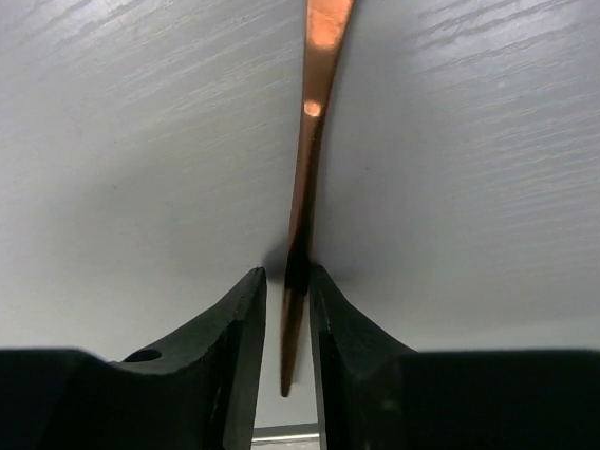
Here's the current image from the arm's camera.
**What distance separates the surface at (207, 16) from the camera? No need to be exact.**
Roughly 99 mm

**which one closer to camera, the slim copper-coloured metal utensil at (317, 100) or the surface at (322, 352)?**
The surface at (322, 352)

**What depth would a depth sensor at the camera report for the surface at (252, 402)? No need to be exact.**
Roughly 101 mm

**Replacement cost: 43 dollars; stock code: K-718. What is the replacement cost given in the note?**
The replacement cost is 43 dollars.

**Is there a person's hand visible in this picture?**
No, there's no human hand in the picture.

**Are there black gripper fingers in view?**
Yes, at the bottom.

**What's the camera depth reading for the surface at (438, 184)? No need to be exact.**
Roughly 119 mm

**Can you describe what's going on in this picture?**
A long, slim, copper-brown object lies on or just above a smooth grey surface, running from the top of the view towards the bottom. Two black gripper fingers sit on either side of its lower part. The light is soft, with shiny highlights near the top of the object.

